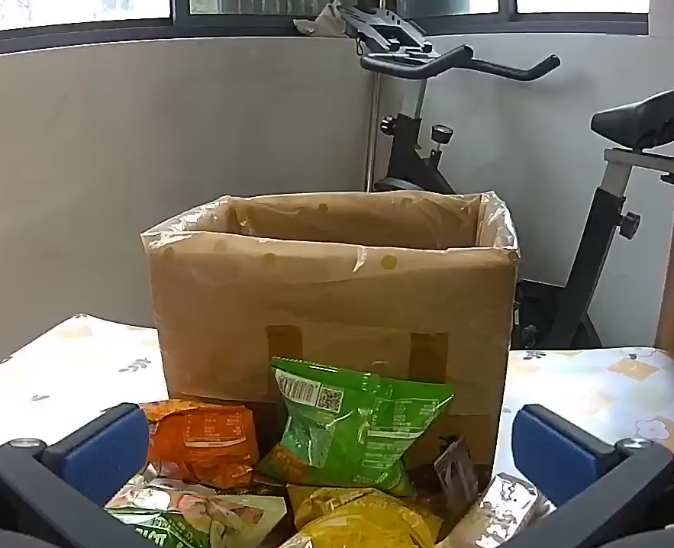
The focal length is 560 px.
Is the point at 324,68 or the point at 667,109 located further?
the point at 324,68

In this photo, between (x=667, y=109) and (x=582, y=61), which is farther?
(x=582, y=61)

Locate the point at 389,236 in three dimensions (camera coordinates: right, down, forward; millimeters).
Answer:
(57, -41, 612)

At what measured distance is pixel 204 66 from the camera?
1433mm

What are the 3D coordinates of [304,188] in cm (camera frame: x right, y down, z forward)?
(-9.8, -26.3, 172.3)

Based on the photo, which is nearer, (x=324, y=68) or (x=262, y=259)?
(x=262, y=259)

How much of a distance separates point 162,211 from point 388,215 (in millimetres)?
991

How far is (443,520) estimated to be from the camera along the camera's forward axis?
0.425 metres

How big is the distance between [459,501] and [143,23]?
58.38 inches

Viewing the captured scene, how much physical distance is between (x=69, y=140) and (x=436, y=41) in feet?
3.485

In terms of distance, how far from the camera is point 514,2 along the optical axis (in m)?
1.527

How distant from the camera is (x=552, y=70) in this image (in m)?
1.341

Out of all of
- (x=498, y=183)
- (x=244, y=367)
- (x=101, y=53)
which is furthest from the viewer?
(x=498, y=183)

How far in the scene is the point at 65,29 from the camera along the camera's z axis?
1283mm

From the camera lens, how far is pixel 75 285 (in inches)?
52.43

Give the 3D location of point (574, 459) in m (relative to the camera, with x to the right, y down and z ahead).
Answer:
(0.044, 0.034, 0.095)

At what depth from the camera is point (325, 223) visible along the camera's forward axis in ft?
2.045

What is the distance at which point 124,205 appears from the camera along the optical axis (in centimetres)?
137.5

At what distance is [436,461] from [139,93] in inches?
48.57

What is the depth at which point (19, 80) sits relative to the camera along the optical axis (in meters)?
1.124

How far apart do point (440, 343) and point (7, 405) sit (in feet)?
1.758

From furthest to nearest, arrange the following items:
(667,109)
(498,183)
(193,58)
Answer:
(498,183), (193,58), (667,109)

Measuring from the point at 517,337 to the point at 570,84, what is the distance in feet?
2.168
